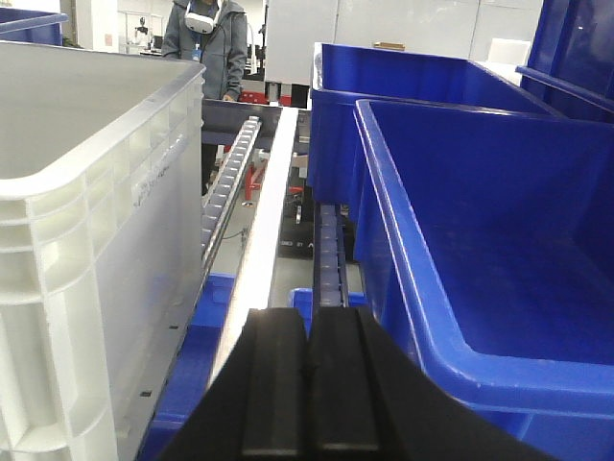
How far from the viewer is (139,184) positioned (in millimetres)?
287

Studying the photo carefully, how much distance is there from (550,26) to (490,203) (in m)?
0.507

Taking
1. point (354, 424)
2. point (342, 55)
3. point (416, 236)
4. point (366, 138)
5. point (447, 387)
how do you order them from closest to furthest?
point (354, 424), point (447, 387), point (416, 236), point (366, 138), point (342, 55)

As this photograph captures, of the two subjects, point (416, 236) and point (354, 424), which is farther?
point (416, 236)

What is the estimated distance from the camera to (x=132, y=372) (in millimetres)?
346

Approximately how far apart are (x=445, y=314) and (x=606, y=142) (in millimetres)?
563

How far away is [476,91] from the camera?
39.79 inches

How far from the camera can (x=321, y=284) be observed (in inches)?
21.72

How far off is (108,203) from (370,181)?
27.2 centimetres

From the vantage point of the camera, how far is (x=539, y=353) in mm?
464

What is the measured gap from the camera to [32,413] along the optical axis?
0.757ft

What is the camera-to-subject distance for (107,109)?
16.66 inches

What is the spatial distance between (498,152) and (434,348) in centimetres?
51.7

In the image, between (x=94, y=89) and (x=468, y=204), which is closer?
(x=94, y=89)

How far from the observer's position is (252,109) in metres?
1.111

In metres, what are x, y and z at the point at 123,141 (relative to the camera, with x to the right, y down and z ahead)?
(-0.095, -0.039, 0.247)

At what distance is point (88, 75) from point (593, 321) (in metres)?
0.569

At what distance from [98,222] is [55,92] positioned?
9.85 inches

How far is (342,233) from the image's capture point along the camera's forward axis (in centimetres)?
64.7

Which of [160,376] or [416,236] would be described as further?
[160,376]

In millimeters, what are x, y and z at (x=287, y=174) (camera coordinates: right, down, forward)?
(-27, -61, 693)

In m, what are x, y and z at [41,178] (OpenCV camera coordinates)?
(-0.108, -0.015, 0.193)

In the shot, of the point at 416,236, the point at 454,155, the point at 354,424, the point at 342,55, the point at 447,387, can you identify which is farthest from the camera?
the point at 342,55
